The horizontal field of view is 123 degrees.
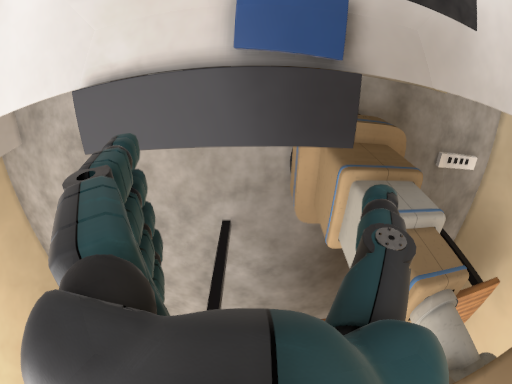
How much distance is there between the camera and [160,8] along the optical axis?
244mm

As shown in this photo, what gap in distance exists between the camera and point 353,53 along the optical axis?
0.279 metres

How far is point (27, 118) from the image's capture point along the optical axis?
99.1cm

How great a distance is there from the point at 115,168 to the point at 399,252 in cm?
14.2

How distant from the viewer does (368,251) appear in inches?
4.13

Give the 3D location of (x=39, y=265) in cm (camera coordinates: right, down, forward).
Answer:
(-201.9, 68.5, 150.2)

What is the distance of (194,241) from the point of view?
145.6cm

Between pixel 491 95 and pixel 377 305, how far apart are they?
1.721ft

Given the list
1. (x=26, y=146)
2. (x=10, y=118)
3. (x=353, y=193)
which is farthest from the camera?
(x=26, y=146)

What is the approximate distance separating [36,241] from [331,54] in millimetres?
2535

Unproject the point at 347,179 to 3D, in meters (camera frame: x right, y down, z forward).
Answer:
(0.282, -0.038, 0.699)

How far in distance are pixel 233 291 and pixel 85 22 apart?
5.930 feet

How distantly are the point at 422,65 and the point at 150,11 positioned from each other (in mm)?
416

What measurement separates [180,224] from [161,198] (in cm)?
20.3

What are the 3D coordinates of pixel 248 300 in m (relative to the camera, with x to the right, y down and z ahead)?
(-0.060, 0.871, 1.784)

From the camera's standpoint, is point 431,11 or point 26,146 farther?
point 26,146

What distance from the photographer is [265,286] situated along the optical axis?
1.686m

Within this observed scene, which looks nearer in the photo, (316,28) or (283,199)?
(316,28)

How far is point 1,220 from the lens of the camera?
3.635ft

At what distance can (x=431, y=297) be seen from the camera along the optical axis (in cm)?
39.2

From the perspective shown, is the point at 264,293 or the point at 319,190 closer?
the point at 319,190

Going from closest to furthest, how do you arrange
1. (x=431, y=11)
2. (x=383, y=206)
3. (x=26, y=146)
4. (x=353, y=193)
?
(x=383, y=206)
(x=431, y=11)
(x=353, y=193)
(x=26, y=146)

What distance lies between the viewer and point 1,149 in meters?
0.884
